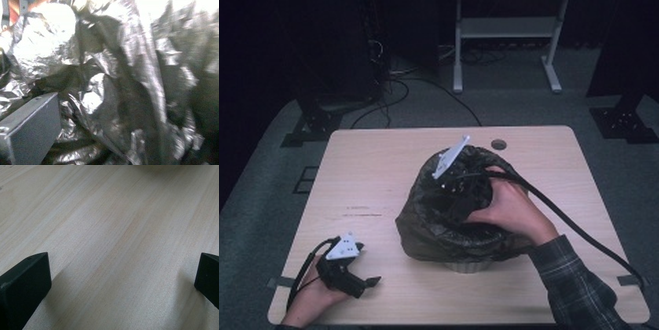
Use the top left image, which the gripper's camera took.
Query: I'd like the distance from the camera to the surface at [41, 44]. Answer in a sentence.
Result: The camera is separated from the surface at [41, 44] by 10.7 cm.
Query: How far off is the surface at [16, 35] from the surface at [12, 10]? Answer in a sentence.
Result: Measured point to point, the surface at [12, 10] and the surface at [16, 35] are 19.0 cm apart.
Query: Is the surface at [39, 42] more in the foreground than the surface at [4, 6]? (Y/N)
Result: Y
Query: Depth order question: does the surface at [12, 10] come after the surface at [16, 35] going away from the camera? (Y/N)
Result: Y
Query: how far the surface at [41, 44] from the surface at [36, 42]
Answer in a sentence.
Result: As the crow flies, the surface at [41, 44] to the surface at [36, 42] is 0.3 cm.
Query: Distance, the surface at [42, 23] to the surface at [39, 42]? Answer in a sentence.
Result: The straight-line distance between the surface at [42, 23] and the surface at [39, 42] is 1.2 cm.
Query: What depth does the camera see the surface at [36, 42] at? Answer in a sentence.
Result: From where the picture was taken, the surface at [36, 42] is about 10.8 cm away.
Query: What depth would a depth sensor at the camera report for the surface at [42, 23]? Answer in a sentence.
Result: The camera depth at the surface at [42, 23] is 10.7 cm.
